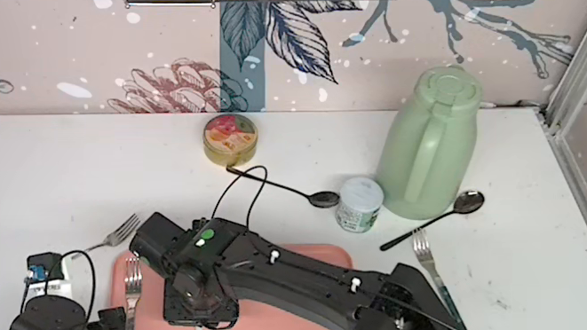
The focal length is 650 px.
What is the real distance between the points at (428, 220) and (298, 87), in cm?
35.7
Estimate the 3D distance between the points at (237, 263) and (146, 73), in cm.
62.3
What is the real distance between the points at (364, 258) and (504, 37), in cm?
51.3
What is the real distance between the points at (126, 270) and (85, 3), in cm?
45.9
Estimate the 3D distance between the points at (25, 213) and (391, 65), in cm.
72.1
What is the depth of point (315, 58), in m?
1.217
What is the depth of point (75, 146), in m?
1.208
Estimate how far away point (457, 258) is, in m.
1.036
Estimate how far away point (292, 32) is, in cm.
117.5
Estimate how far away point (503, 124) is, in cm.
124.6
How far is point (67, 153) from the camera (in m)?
1.203
